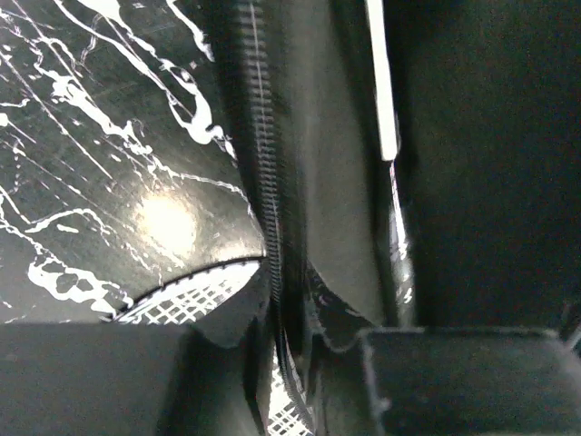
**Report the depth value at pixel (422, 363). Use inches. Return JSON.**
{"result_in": 1.5}

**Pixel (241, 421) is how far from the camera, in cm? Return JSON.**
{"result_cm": 7.0}

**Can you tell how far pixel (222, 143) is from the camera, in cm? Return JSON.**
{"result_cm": 20.7}

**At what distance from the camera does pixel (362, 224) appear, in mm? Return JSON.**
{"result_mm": 234}

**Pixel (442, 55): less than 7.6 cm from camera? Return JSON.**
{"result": false}

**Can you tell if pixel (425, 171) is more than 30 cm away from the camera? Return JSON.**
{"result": false}

